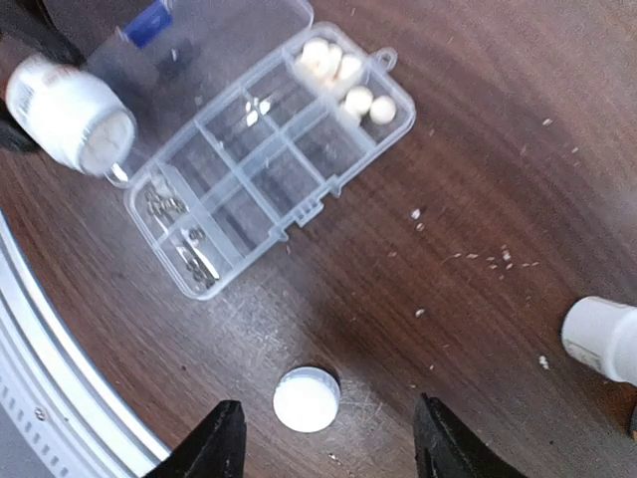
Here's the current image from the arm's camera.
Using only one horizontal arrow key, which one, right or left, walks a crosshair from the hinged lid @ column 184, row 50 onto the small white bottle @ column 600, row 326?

Right

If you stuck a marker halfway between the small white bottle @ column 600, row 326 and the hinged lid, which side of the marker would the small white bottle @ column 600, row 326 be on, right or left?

Right

